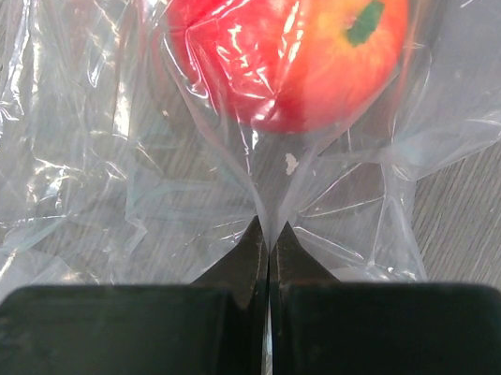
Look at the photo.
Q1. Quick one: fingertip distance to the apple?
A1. ~8 centimetres.

